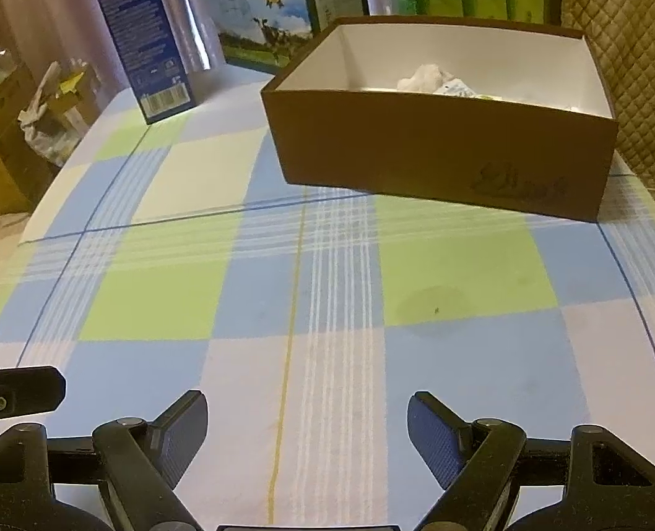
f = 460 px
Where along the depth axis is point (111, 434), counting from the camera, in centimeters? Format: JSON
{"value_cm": 8.1}

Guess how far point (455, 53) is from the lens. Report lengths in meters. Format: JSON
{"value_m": 0.579}

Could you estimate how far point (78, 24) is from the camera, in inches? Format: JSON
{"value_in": 56.1}

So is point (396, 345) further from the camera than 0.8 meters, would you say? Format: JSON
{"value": false}

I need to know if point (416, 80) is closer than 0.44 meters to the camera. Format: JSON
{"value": false}

